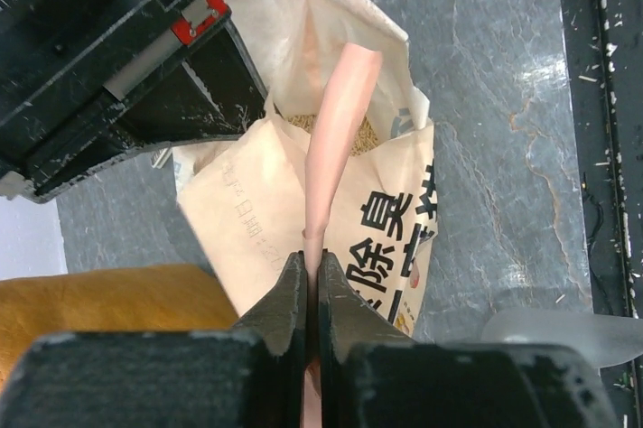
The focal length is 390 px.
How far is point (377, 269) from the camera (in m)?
0.18
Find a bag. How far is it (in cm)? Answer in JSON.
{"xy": [240, 200], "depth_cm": 16.6}
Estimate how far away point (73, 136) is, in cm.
13.3
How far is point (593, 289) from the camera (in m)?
0.29
